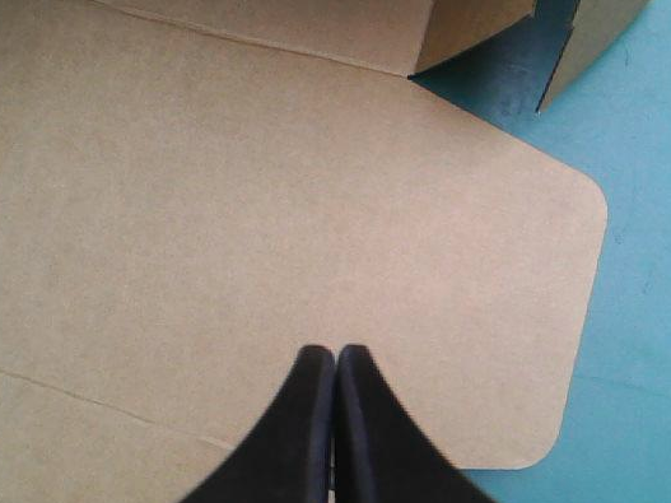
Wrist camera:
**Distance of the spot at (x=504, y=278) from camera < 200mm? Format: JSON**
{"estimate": false}

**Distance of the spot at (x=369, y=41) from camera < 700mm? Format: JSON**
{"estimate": true}

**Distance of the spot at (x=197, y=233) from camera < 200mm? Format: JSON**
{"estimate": false}

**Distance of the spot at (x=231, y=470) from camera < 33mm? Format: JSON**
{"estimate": false}

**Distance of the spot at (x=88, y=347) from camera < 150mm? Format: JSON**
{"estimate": false}

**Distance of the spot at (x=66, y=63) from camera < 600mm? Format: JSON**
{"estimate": true}

